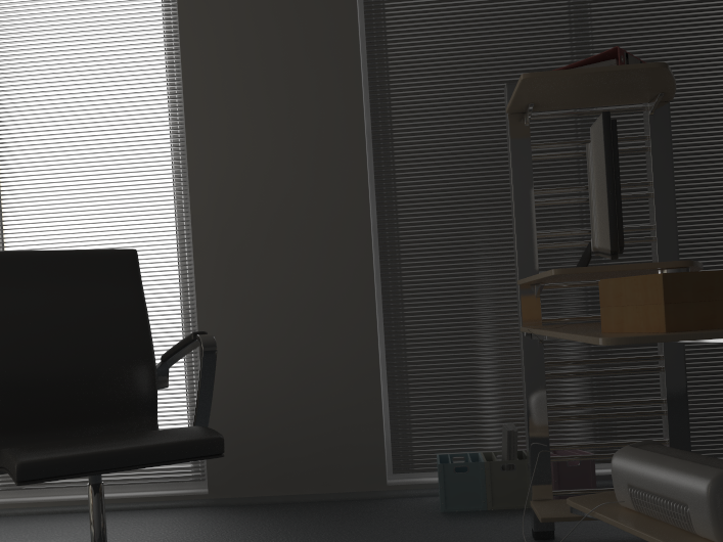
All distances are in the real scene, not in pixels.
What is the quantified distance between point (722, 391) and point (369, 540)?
5.82ft

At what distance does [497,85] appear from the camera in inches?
160

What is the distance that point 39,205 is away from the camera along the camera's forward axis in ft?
13.7

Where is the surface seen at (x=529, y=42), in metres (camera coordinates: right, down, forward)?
(0.74, -1.01, 4.07)

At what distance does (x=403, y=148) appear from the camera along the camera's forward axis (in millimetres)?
4085

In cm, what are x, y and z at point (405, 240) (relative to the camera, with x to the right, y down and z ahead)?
(20, -13, 407)

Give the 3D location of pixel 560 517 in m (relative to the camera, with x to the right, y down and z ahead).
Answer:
(0.62, 0.77, 2.80)

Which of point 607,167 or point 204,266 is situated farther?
point 204,266

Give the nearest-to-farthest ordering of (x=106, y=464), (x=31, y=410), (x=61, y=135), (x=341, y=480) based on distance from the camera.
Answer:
(x=106, y=464) < (x=31, y=410) < (x=341, y=480) < (x=61, y=135)

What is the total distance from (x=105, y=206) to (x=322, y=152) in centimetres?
108

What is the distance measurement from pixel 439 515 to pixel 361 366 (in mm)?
773

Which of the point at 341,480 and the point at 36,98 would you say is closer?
the point at 341,480

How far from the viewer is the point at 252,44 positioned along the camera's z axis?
4077mm

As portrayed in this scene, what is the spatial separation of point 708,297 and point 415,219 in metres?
2.32

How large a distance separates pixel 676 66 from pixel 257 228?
1.96 meters

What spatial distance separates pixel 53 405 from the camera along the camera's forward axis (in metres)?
2.44

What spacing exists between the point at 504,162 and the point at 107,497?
2.34m

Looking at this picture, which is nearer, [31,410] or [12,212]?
[31,410]

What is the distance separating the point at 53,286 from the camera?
254cm

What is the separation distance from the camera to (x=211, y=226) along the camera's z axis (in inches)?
159

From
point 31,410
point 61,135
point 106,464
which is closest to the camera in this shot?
point 106,464

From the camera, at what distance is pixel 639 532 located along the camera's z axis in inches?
79.4

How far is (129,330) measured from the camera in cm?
259
